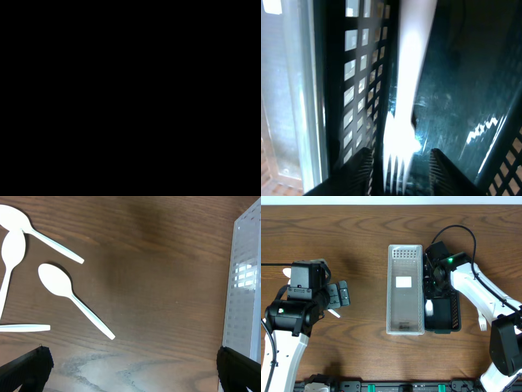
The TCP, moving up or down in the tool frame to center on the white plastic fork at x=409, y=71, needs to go 33 millimetres up.
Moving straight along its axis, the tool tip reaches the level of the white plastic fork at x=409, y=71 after 59 millimetres.
